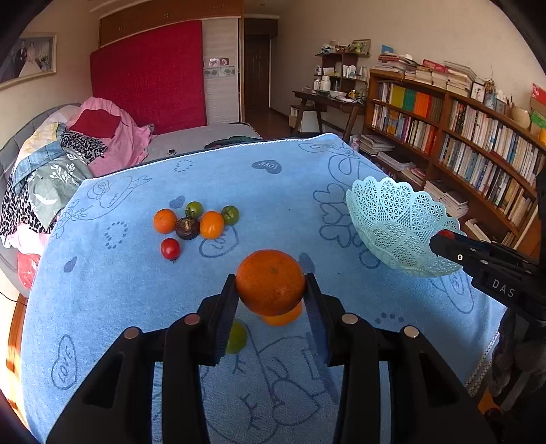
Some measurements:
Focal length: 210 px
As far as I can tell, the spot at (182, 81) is 2.3 meters from the camera.
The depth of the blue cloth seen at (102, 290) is 0.2 meters.
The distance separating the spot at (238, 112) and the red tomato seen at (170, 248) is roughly 3.5 meters.
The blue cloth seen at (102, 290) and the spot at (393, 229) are 0.5 meters apart.
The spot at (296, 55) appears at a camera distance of 3.0 meters.
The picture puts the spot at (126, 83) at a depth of 2.0 meters.
